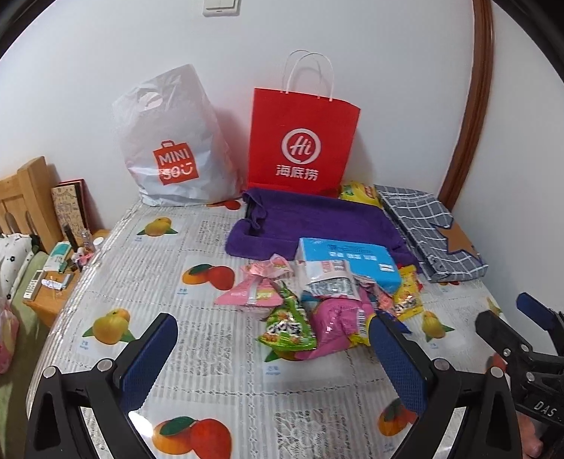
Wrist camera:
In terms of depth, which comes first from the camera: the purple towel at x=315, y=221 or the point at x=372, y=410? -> The point at x=372, y=410
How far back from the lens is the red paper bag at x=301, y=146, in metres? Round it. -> Roughly 0.49 m
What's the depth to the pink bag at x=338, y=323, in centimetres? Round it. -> Roughly 24 cm
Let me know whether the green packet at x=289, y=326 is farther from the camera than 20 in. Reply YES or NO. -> NO
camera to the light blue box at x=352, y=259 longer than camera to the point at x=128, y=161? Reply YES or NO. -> NO
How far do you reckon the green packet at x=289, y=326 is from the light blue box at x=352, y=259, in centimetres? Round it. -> Roughly 14 cm
